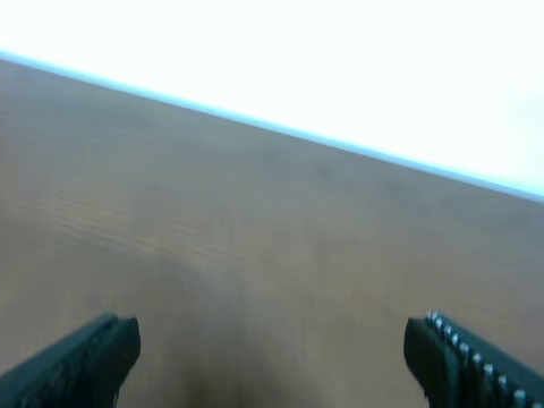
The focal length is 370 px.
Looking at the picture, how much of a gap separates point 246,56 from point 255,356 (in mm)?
454

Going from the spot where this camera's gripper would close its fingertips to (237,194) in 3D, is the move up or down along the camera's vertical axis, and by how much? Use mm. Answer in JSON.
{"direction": "up", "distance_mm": 46}

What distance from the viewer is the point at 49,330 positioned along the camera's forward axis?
0.879ft

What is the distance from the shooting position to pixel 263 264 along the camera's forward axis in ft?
1.208

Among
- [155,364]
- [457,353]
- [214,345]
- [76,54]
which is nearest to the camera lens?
[457,353]

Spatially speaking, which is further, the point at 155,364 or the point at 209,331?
the point at 209,331

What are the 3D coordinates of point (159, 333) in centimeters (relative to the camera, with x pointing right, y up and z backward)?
(-8.8, -10.1, -28.5)

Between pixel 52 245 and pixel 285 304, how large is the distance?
215mm

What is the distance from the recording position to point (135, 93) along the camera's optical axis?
1.979 ft

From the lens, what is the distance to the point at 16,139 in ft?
1.430

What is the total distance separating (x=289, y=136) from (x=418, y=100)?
0.699 ft

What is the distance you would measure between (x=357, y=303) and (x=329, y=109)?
0.357m

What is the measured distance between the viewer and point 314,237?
0.419 m

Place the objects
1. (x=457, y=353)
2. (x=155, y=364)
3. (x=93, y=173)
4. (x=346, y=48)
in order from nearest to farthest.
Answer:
(x=457, y=353) → (x=155, y=364) → (x=93, y=173) → (x=346, y=48)

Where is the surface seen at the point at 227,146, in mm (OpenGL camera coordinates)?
(-65, 83, -535)

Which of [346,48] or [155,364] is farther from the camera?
[346,48]

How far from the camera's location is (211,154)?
1.666 ft

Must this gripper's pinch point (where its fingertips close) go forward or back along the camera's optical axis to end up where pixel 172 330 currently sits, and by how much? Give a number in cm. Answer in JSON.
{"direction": "forward", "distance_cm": 19.6}

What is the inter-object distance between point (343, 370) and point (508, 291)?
25.1 cm

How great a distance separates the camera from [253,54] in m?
0.573

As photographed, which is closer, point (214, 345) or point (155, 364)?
point (155, 364)

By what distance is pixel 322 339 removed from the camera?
12.40 inches

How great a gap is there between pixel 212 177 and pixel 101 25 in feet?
1.095

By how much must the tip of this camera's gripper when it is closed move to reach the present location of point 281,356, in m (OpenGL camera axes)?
(0.008, -0.088, -0.199)

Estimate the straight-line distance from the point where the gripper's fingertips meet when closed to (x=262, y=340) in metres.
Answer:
0.220

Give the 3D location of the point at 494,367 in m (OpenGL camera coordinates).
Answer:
(0.040, -0.030, -0.066)

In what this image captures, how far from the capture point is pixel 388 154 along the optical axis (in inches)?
25.05
